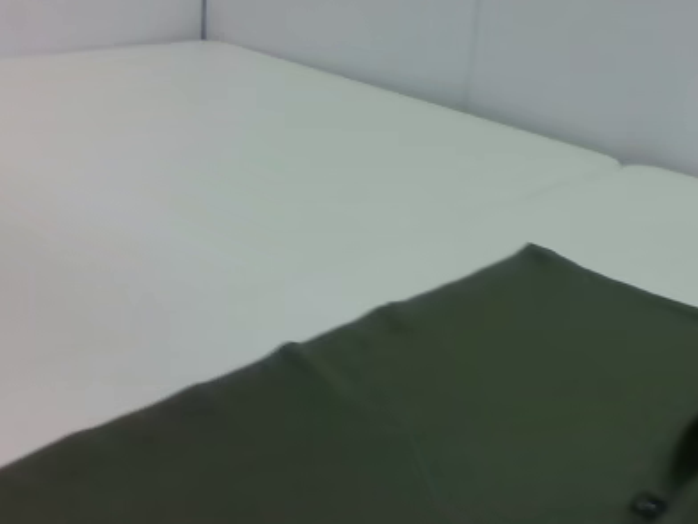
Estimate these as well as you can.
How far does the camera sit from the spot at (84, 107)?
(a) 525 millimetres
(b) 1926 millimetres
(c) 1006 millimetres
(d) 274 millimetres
(c) 1006 millimetres
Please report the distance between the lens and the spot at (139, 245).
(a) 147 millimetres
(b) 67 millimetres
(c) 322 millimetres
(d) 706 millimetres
(d) 706 millimetres
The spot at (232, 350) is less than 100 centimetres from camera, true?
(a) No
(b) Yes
(b) Yes
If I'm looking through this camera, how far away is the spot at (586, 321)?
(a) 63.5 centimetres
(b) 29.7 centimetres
(a) 63.5 centimetres
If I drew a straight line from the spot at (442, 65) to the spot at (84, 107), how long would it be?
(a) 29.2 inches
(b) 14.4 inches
(b) 14.4 inches
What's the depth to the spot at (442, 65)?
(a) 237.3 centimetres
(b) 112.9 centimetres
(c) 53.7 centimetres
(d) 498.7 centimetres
(b) 112.9 centimetres
